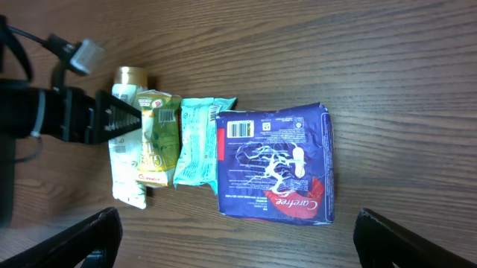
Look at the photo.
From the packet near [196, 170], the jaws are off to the right as seen in the photo.
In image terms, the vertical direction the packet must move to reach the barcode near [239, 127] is up.
